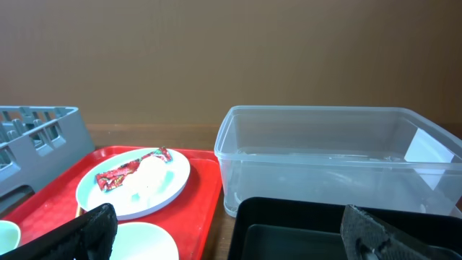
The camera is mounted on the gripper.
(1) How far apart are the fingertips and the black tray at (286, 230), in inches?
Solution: 10 in
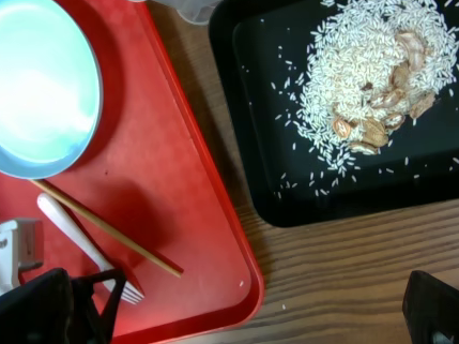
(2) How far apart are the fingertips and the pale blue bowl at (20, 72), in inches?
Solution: 14 in
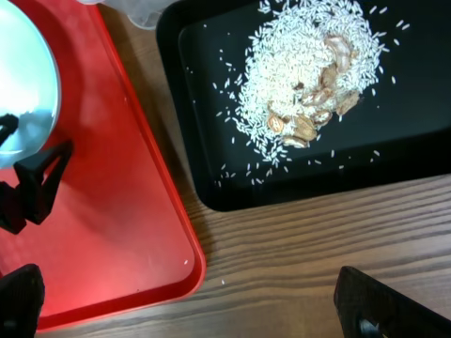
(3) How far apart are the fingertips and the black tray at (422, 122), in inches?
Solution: 11 in
